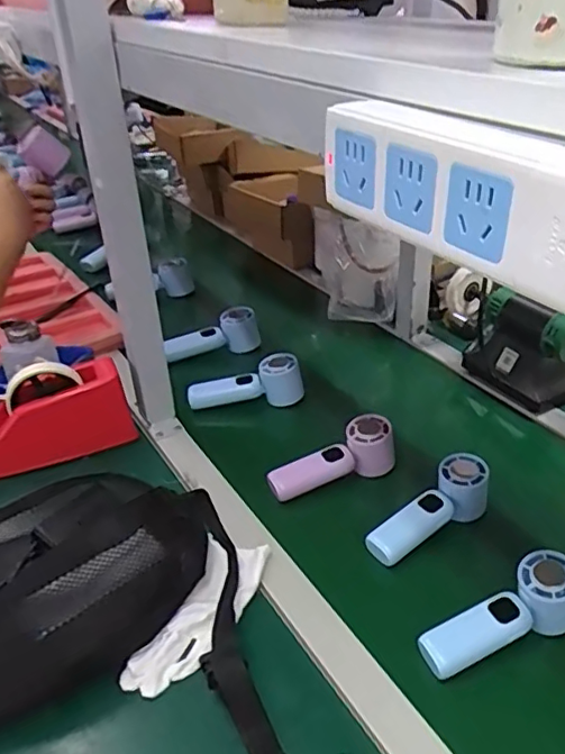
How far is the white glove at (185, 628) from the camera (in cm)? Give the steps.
Edges: (244, 548), (145, 699)
Actual size: about 16.7 cm
Apparent size = sqrt((244 - 145)^2 + (699 - 548)^2) = 181 px
Focal length: about 620 px
Depth = focal length * actual size / apparent size = 620 * 16.7 / 181 = 57.2 cm
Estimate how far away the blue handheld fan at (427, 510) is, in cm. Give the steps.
Edges: (383, 566), (487, 463)
Actual size: about 15.7 cm
Apparent size = sqrt((487 - 383)^2 + (566 - 463)^2) = 146 px
Depth = focal length * actual size / apparent size = 620 * 15.7 / 146 = 66.7 cm
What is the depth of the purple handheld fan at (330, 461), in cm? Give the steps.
Edges: (266, 475), (394, 442)
Actual size: about 15.7 cm
Apparent size = sqrt((394 - 266)^2 + (475 - 442)^2) = 132 px
Depth = focal length * actual size / apparent size = 620 * 15.7 / 132 = 73.7 cm
